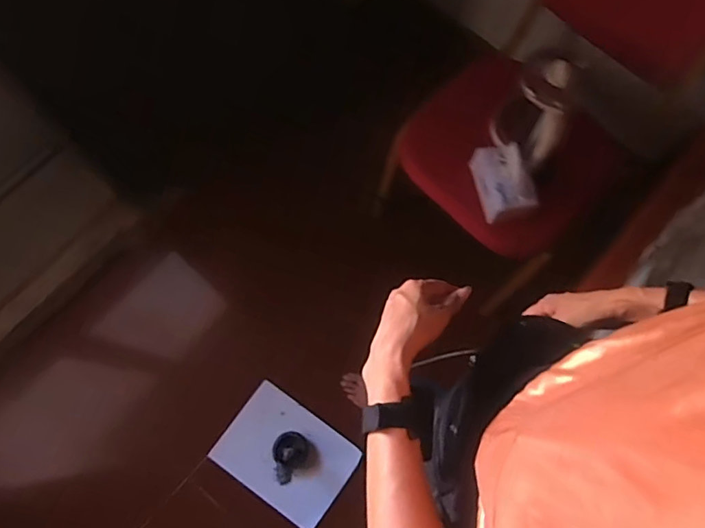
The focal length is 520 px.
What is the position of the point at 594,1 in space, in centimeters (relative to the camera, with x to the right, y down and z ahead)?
(47.9, -51.7, 102.7)

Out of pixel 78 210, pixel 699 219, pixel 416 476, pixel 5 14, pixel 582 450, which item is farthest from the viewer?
pixel 78 210

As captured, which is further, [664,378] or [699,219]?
[699,219]

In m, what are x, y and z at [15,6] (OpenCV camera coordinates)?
(-0.757, -0.577, 1.225)

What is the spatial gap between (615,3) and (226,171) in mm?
1031

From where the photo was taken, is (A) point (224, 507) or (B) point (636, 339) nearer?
(B) point (636, 339)

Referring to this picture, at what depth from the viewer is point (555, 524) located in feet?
0.687

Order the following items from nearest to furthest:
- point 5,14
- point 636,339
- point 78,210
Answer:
point 636,339 → point 5,14 → point 78,210

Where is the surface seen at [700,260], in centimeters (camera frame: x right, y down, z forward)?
(60.8, -0.6, 87.8)

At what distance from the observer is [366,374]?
46.4 cm

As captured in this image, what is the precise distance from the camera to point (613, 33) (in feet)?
3.491

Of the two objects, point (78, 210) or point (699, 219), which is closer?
point (699, 219)

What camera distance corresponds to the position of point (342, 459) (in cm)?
130.3

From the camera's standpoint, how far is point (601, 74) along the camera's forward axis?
3.706 ft

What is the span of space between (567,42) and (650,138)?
302 millimetres

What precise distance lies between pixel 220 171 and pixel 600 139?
1.015m

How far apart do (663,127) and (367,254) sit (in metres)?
0.828

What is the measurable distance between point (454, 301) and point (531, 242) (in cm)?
60.9

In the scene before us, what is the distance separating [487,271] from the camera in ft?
5.083

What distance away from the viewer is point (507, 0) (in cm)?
111.2

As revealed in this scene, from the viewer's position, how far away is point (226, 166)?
1501 mm

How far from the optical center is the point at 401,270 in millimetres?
1575

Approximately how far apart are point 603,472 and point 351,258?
1.378 metres
